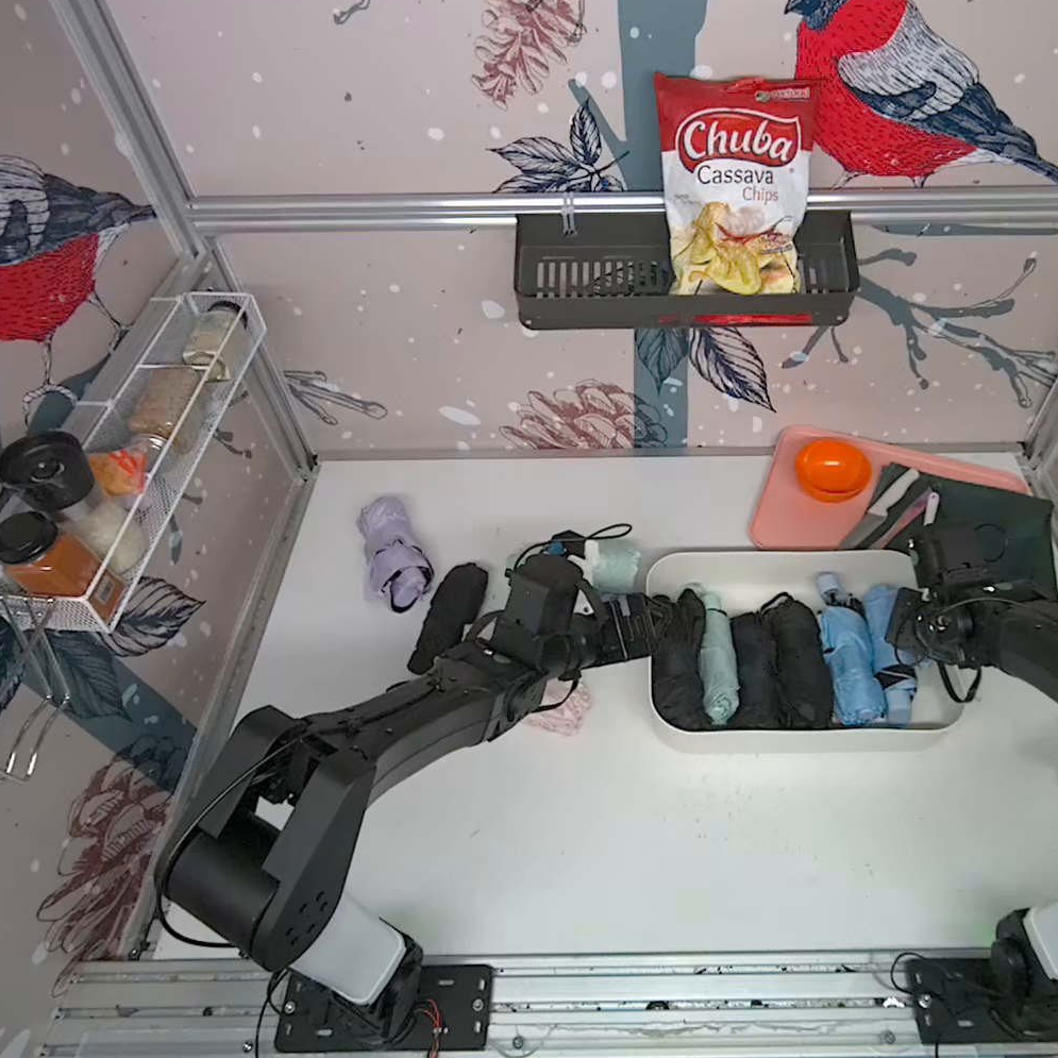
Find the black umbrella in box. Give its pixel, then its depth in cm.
(675, 661), 92.6 cm
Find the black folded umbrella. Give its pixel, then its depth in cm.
(763, 675), 92.4 cm
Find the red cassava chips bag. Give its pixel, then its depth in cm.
(738, 150), 82.7 cm
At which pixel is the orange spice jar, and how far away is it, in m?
(38, 559), 0.604 m
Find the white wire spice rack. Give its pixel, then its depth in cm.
(81, 520), 65.7 cm
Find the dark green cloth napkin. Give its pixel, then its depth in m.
(1015, 532), 1.105 m
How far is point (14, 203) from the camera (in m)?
0.724
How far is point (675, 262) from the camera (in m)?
0.899
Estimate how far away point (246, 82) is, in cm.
85.1
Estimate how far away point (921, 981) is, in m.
0.753
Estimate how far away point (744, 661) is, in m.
0.936
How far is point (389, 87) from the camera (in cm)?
86.8
